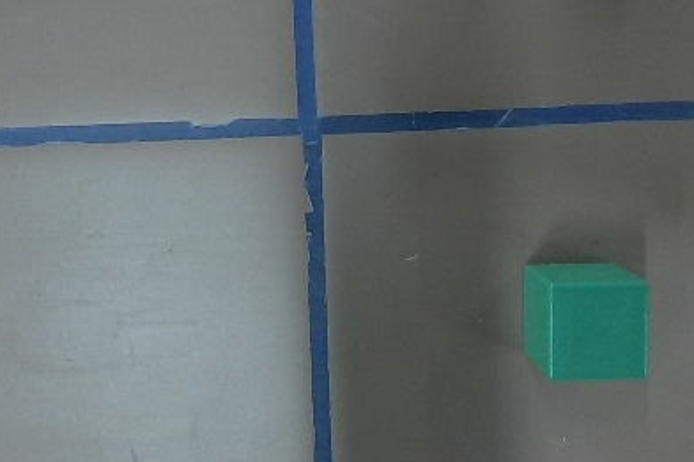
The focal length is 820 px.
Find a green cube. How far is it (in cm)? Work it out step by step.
Position in the image: (586, 308)
Edges: (524, 322), (648, 322)
Size in the image = 648 − 524 = 124 px
Real size ≈ 6.2 cm
Distance = focal length × real size / size in the image = 820 × 6.2 / 124 = 41.0 cm
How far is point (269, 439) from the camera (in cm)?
45.9
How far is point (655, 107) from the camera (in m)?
0.437
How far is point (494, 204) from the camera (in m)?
0.443
